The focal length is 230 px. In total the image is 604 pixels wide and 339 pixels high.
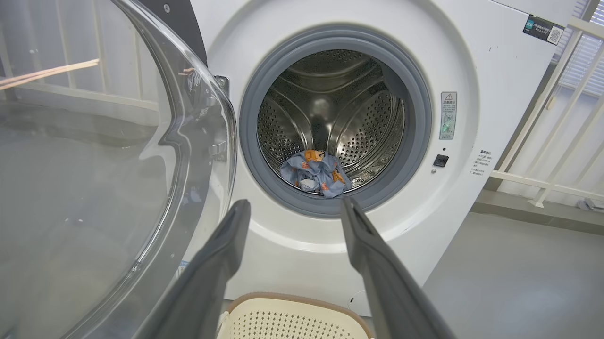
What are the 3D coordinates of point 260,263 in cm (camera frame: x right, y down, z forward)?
(-8.4, 21.6, 48.8)

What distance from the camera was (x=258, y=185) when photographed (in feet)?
1.409

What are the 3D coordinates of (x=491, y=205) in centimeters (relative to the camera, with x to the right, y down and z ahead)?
(100.8, 22.6, 117.9)

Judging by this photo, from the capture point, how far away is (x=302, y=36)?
32.5cm

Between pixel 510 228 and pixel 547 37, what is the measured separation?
1159 mm

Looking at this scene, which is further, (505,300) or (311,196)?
(505,300)

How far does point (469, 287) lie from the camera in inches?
28.30

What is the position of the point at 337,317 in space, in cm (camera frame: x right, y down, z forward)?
(7.4, 30.8, 45.1)

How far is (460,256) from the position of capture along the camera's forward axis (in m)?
0.855

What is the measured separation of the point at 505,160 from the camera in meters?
1.132

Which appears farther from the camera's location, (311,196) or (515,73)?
(311,196)

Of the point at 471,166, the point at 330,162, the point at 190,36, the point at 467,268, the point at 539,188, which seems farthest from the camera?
the point at 539,188

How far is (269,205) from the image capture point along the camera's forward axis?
444mm

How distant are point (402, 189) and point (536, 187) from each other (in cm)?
129.7

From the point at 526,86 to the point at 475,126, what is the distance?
89 millimetres

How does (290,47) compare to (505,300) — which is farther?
(505,300)

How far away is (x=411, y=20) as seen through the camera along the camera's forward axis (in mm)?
312

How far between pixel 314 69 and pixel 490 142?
42.7cm

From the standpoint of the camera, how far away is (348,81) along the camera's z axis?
62.8 cm

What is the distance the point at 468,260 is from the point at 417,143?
0.741 metres

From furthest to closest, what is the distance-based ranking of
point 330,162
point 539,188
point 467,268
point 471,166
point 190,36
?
1. point 539,188
2. point 467,268
3. point 330,162
4. point 471,166
5. point 190,36

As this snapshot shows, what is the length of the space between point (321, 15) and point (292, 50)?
59 millimetres

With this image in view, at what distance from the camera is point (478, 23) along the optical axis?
302mm
